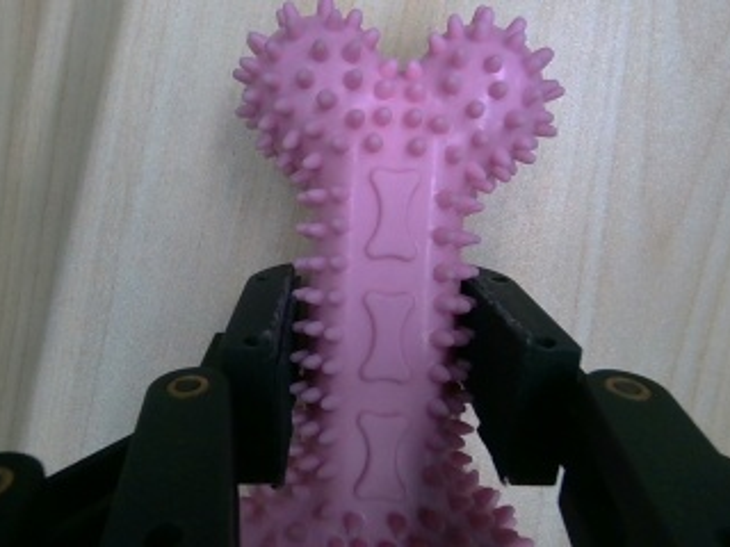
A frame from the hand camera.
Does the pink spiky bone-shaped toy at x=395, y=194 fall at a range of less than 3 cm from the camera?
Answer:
no
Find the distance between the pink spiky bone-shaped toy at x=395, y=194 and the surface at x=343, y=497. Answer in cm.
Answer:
4.6 cm
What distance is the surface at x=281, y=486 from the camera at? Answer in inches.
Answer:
3.0 in
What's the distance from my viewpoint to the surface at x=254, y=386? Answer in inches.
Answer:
2.7 in
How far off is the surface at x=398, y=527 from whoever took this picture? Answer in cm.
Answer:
7.4 cm
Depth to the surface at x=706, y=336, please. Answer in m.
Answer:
0.118 m
